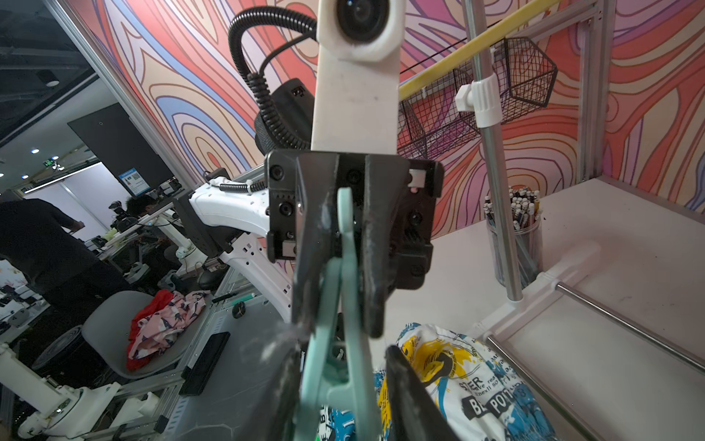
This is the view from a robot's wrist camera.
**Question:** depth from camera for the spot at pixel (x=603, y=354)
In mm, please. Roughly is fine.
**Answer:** 374 millimeters.

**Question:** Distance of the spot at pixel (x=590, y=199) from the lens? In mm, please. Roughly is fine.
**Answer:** 602 millimeters.

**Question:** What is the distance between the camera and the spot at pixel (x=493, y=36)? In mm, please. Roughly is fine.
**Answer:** 233 millimeters.

